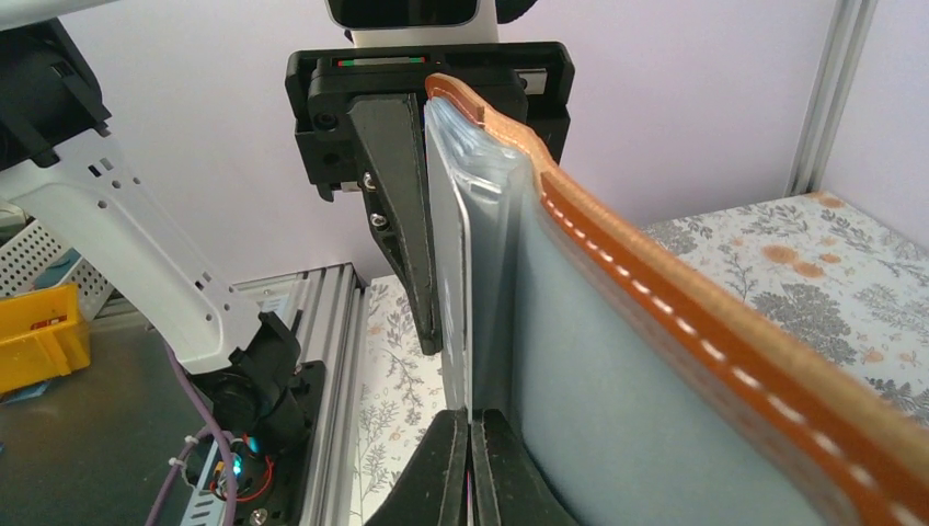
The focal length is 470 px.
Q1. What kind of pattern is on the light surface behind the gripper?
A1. It has a floral pattern of leafy sprigs and flowers.

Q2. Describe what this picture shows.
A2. Black gripper fingers hold the edge of a clear plastic sleeve in an item with stitched brown trim, while another robot arm's gripper is positioned at it near a patterned surface.

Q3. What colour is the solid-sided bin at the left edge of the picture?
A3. The bin is yellow.

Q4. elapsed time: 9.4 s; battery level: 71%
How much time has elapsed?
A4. The elapsed time is 9.4 s.

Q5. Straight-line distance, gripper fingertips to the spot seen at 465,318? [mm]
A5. About 25 mm

